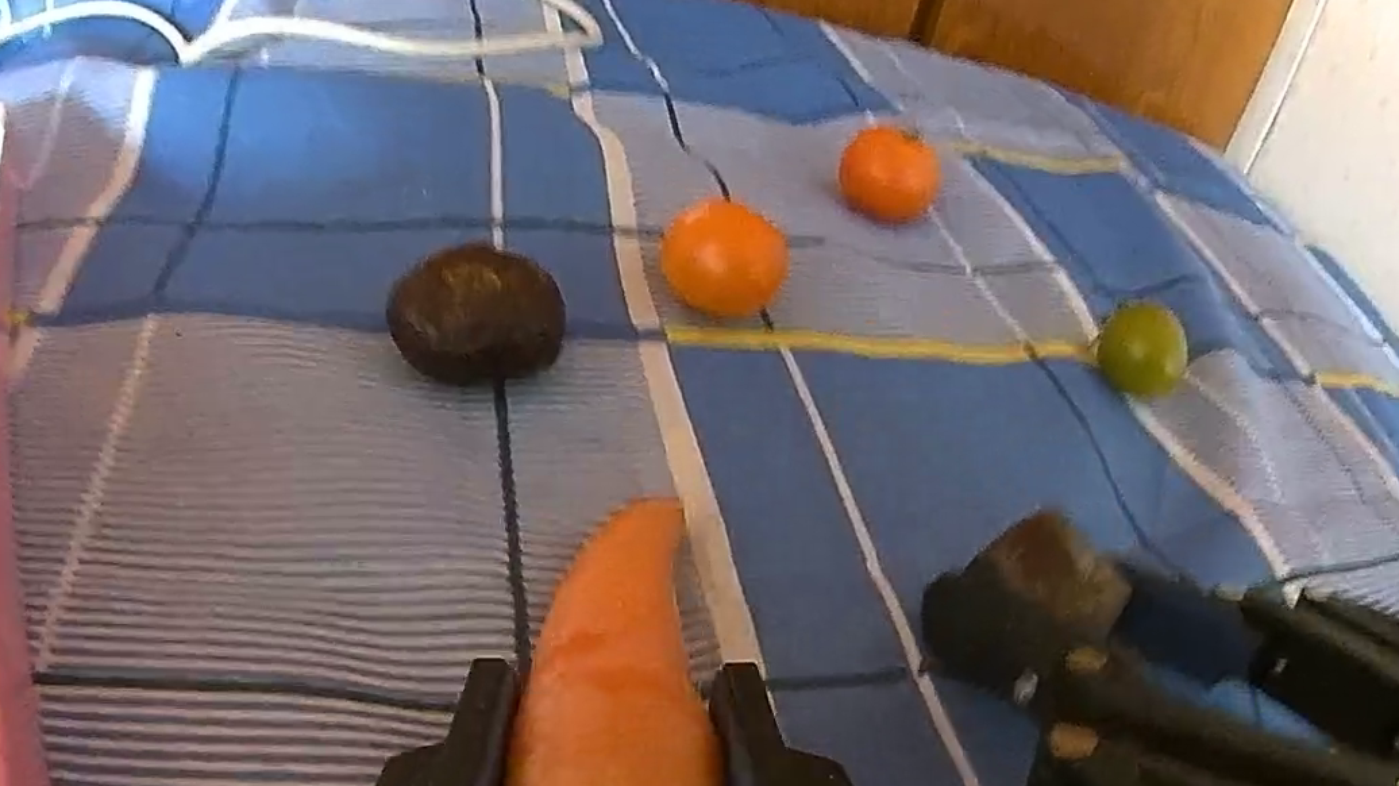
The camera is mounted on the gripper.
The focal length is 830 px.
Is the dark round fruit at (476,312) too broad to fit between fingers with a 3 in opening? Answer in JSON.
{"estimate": false}
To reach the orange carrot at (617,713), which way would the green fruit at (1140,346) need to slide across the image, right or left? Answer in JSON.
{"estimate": "left"}
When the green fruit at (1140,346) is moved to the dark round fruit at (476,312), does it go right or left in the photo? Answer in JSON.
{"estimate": "left"}
